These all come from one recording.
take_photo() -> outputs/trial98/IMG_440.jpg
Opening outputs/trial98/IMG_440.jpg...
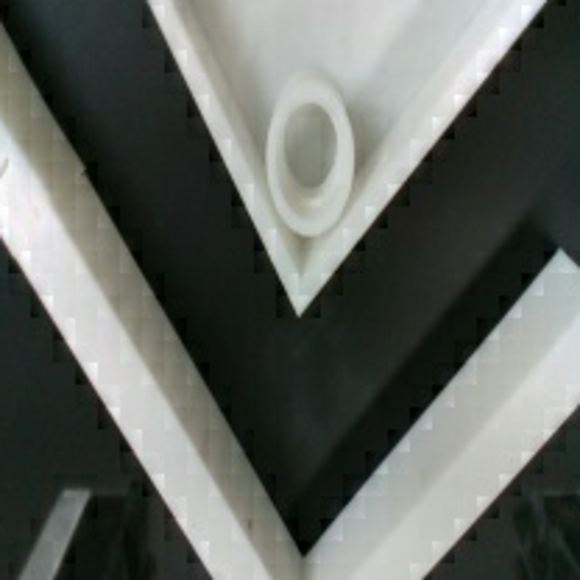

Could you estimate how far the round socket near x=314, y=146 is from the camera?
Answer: The depth is 7.1 inches.
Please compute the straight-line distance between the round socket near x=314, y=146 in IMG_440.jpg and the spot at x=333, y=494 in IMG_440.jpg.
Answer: About 3.9 inches apart.
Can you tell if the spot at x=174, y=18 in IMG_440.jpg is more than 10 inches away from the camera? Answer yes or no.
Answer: no
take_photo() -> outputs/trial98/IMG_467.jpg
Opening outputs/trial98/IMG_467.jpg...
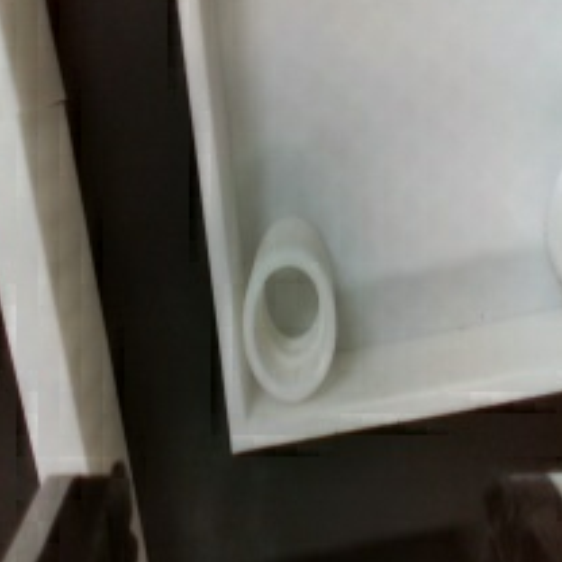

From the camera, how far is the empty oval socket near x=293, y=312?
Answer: That's 6.7 inches.
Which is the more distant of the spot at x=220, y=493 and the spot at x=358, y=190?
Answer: It would be the spot at x=220, y=493.
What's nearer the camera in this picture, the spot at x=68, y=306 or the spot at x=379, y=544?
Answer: The closer one is the spot at x=68, y=306.
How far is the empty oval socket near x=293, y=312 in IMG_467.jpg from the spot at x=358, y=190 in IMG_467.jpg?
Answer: Estimated: 1.5 inches.
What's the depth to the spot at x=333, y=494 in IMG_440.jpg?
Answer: Its depth is about 8.7 inches.
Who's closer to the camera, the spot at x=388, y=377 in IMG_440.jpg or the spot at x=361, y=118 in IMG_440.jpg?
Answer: It looks like the spot at x=361, y=118 in IMG_440.jpg is nearer.
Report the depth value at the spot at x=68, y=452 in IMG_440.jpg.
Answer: Approximately 8.9 inches.
